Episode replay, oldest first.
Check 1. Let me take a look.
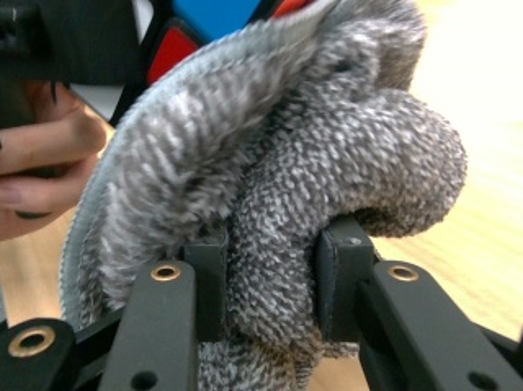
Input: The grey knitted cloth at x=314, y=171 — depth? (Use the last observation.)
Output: 7.8 centimetres
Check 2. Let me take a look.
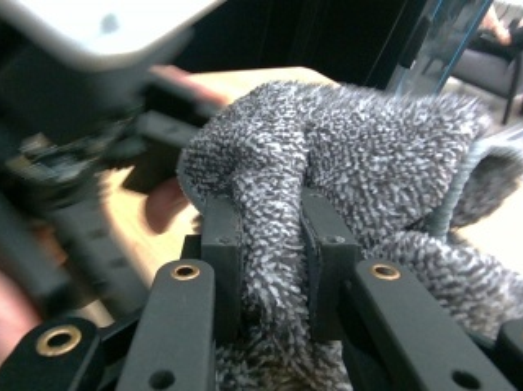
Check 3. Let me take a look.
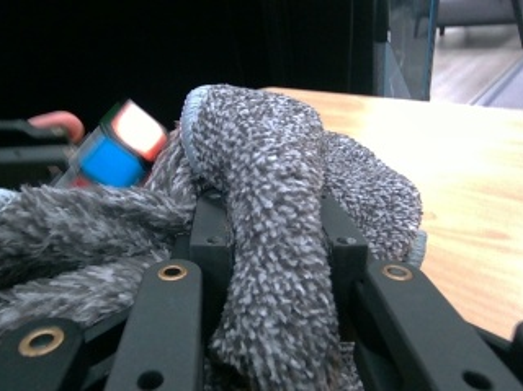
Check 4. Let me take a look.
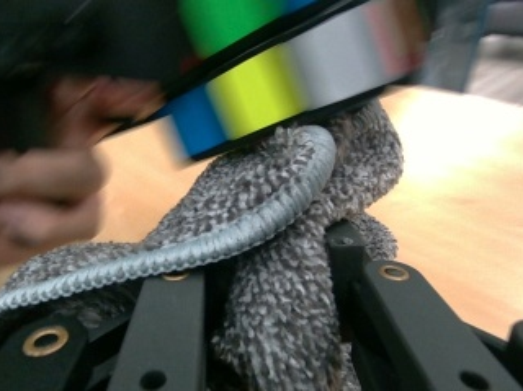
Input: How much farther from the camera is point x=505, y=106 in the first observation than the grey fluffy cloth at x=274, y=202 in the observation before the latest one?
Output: 20.7 centimetres
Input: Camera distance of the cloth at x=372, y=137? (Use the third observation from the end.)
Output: 10.5 centimetres
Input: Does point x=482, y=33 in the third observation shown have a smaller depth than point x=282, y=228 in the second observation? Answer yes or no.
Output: No
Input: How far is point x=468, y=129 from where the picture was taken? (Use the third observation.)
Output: 42.6 centimetres
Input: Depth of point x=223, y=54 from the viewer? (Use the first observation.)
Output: 8.9 centimetres
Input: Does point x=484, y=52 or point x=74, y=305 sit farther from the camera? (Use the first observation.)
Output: Point x=484, y=52
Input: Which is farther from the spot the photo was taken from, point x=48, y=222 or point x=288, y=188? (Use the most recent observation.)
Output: Point x=48, y=222
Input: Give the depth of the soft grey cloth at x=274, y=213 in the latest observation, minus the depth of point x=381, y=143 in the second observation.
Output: -2.9 centimetres
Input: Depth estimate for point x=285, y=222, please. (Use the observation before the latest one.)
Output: 7.5 centimetres
